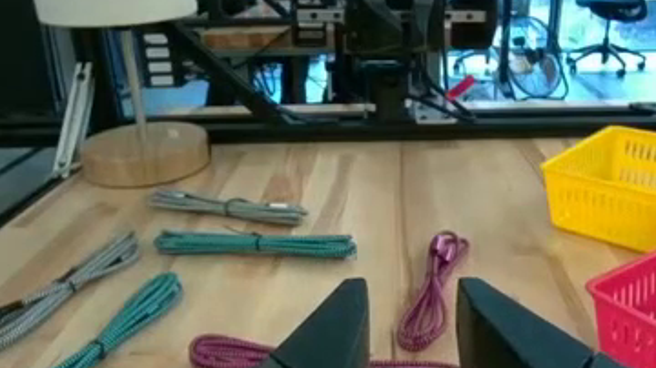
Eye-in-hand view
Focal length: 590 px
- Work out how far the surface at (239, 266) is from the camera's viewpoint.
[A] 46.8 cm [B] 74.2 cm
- A
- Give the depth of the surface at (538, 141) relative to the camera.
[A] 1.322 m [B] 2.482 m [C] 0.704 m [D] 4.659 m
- C
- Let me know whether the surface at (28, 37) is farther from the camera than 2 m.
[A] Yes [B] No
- A
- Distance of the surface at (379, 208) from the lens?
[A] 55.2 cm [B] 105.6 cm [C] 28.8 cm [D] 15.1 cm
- A
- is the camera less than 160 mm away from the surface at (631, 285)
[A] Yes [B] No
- B
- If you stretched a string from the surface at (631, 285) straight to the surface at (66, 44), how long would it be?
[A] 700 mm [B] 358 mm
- A
